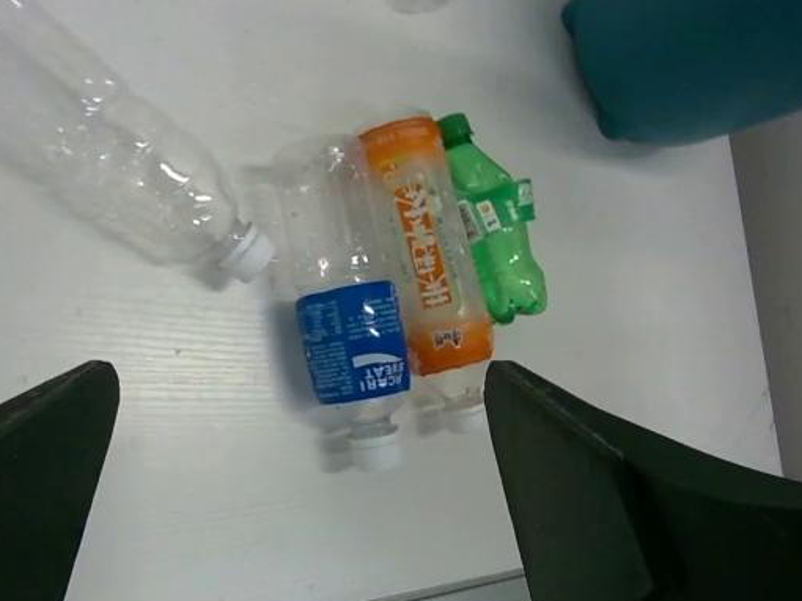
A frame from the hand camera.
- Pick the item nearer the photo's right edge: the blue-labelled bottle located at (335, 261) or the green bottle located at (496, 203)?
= the green bottle
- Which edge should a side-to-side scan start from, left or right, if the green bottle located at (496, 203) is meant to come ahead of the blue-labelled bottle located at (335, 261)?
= right
